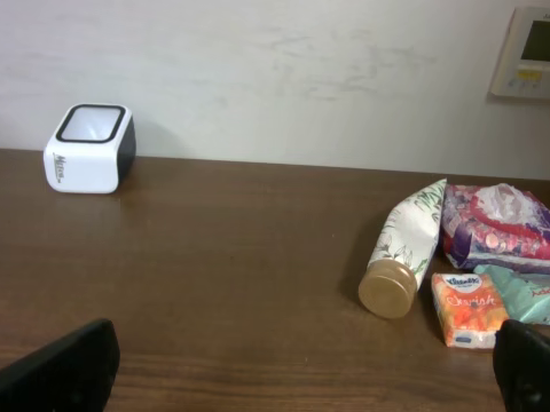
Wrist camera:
range to the spot at pixel <351, 105>: 58.4 centimeters.
the spot at pixel <2, 252> vs the spot at pixel <68, 183> closest: The spot at pixel <2, 252>.
the spot at pixel <2, 252> to the spot at pixel <390, 39> dist: 55.4 centimeters.
the spot at pixel <68, 183> ↔ the spot at pixel <360, 370> distance: 42.8 centimeters.
the spot at pixel <390, 39> or the spot at pixel <492, 172> farther away: The spot at pixel <492, 172>.
shallower of the spot at pixel <160, 126> and the spot at pixel <360, 370>: The spot at pixel <360, 370>.
the spot at pixel <160, 126> → the spot at pixel <492, 172> length: 57.2 centimeters.
